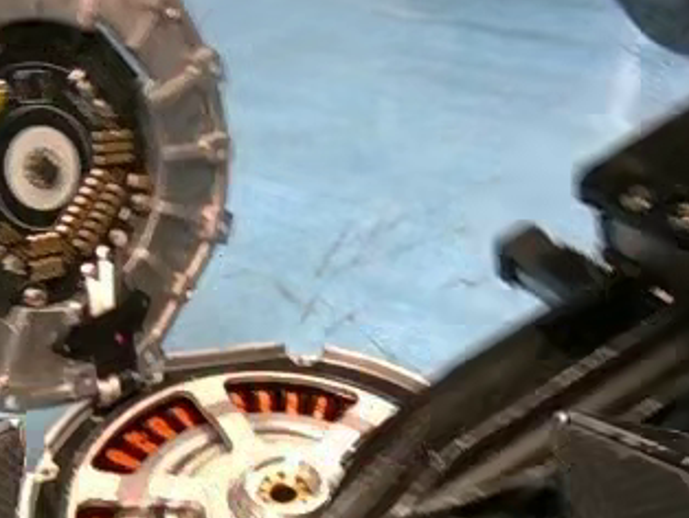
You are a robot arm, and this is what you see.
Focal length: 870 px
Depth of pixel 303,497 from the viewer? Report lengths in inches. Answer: That's 5.5 in.
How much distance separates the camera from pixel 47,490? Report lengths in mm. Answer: It's about 136 mm away.
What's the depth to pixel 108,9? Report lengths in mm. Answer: Roughly 135 mm.
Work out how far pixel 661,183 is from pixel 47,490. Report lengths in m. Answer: roughly 0.108 m
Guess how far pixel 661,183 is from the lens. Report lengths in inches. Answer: 5.5 in from the camera.
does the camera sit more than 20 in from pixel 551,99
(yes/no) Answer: no
